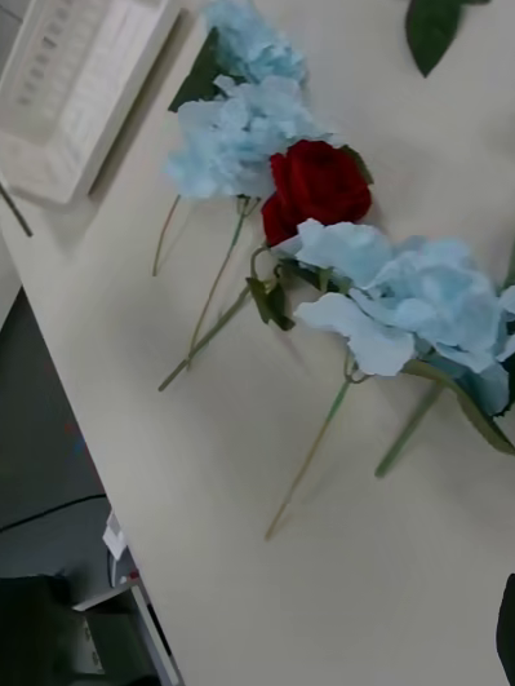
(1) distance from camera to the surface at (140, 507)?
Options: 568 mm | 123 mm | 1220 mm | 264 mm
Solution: 568 mm
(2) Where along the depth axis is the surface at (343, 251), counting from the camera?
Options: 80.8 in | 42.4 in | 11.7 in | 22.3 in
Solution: 11.7 in
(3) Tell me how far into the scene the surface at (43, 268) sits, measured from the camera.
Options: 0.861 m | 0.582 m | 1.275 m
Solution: 0.861 m
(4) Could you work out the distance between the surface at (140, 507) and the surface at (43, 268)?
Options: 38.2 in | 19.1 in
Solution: 19.1 in
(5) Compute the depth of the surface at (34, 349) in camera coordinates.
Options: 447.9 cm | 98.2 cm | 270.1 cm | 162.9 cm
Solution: 270.1 cm
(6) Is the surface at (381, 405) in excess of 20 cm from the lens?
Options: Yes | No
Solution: Yes
